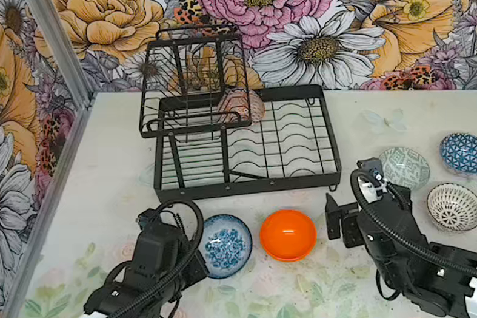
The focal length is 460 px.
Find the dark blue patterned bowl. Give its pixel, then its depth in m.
(466, 153), 1.090 m
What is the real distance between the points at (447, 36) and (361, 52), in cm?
21.3
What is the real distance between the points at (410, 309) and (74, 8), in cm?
98.0
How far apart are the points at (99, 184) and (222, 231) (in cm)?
35.1
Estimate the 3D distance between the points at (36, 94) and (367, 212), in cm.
86.4
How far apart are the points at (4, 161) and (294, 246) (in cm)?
60.8
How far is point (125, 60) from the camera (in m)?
1.185
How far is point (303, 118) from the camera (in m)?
1.156
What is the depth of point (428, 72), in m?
1.234
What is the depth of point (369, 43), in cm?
115.7
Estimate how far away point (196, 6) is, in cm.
107.1
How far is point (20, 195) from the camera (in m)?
0.979
